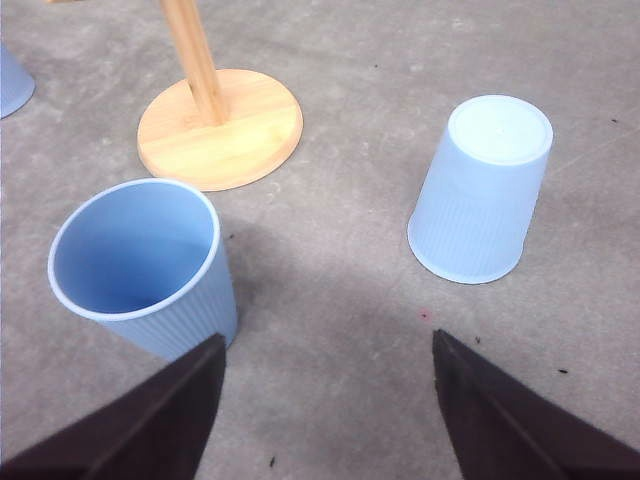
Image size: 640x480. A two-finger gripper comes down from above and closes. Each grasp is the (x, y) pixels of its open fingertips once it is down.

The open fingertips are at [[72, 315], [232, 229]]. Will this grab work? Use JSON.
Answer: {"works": true}

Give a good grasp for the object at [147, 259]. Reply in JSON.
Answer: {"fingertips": [[74, 318], [224, 220]]}

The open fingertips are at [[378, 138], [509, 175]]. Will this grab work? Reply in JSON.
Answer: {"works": false, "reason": "finger_hits_object"}

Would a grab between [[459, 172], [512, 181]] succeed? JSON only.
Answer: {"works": false, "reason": "too_narrow"}

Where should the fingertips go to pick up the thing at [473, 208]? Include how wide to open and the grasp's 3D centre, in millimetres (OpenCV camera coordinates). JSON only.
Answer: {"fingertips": [[416, 158], [558, 195]], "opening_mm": 84, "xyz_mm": [94, -38, 273]}

